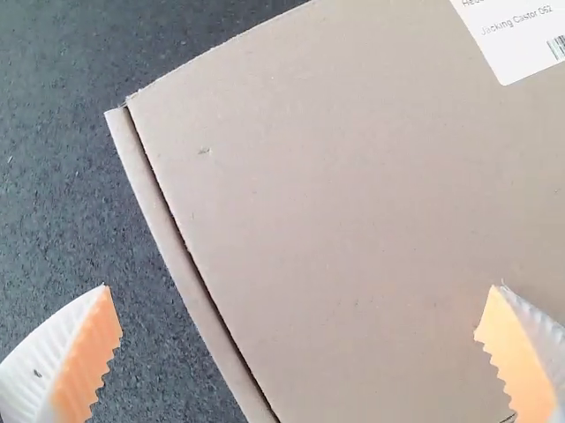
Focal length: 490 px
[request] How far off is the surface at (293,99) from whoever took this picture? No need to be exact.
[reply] Its depth is about 12 cm.
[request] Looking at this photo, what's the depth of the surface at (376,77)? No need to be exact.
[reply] About 12 cm from the camera.
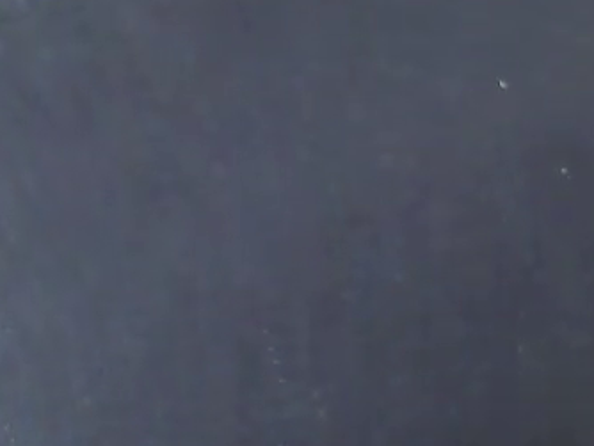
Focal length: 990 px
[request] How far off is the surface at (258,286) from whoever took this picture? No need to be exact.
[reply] Its depth is about 35 cm.
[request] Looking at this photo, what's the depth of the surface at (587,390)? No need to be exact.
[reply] About 32 cm from the camera.
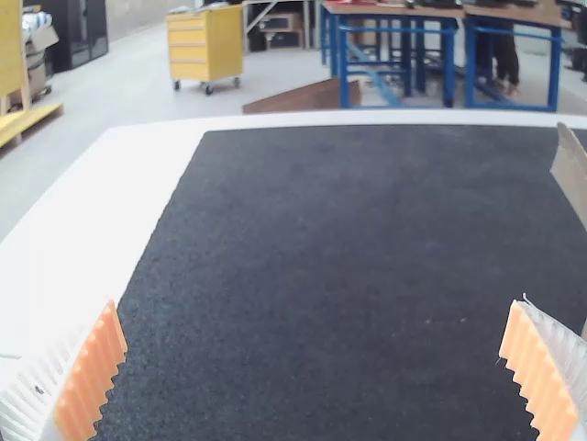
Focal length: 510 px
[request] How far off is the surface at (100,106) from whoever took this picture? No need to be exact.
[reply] Its depth is about 436 cm.
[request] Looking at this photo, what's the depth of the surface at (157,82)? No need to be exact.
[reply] About 510 cm from the camera.
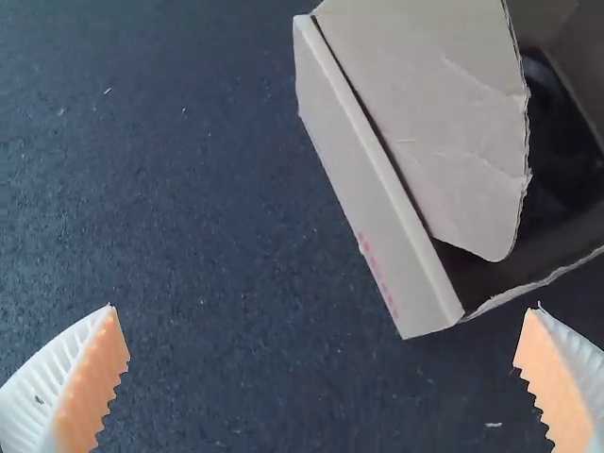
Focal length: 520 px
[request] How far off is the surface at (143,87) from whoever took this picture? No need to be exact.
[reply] Its depth is about 27 cm.
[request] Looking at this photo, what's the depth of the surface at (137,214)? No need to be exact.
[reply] About 25 cm from the camera.
